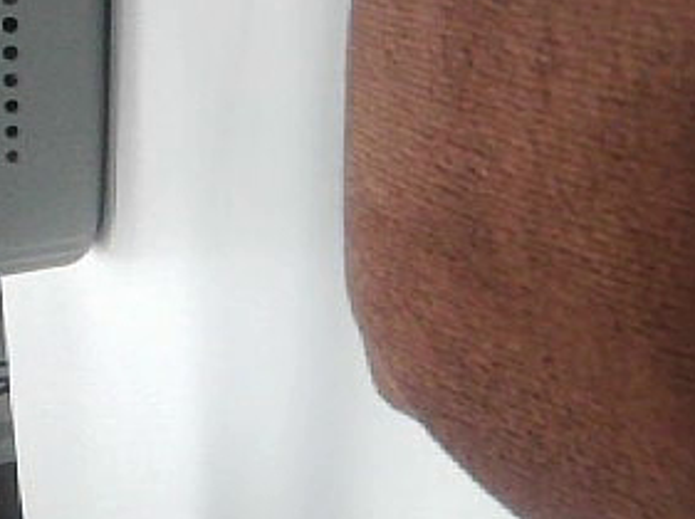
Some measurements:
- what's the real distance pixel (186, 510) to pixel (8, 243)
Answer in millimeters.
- 114 mm
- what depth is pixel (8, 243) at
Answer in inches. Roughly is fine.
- 18 in
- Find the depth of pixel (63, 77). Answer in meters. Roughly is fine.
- 0.43 m
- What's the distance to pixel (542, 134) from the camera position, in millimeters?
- 162 mm
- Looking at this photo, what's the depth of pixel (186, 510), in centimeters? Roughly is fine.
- 44 cm
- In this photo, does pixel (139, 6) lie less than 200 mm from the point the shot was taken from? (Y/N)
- N
